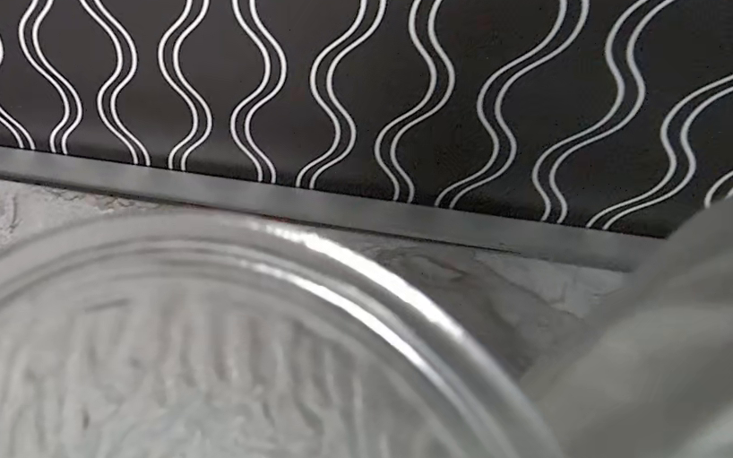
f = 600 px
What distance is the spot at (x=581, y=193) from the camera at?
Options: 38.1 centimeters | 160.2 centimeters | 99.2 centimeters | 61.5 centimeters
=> 38.1 centimeters
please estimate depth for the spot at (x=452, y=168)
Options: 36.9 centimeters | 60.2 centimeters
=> 36.9 centimeters
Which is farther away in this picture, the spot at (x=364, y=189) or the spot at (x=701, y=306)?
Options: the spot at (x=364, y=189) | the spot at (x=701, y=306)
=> the spot at (x=364, y=189)
